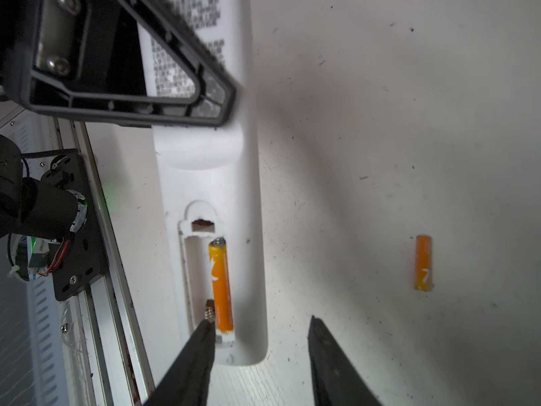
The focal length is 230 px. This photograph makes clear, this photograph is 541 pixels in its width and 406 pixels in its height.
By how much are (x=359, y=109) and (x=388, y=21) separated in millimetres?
128

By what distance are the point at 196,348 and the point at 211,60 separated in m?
0.095

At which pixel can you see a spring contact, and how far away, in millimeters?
(209, 309), 118 millimeters

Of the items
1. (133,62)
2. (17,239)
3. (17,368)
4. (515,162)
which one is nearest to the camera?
(133,62)

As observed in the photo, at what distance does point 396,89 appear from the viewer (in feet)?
0.861

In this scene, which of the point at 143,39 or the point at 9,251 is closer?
the point at 143,39

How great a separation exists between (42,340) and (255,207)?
34.7cm

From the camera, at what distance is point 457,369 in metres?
0.182

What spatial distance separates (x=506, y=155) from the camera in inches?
8.61

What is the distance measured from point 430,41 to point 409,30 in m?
0.028

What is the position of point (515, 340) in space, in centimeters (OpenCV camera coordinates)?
(18.2, 9.6, 18.0)

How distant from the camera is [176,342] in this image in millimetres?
232

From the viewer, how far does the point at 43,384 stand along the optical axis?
245 mm

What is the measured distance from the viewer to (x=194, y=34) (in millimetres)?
86

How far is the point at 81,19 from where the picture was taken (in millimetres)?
83

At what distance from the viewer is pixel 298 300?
21.9 cm

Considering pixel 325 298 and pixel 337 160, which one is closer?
pixel 325 298

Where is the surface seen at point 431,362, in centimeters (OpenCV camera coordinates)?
(12.6, 11.7, 18.6)
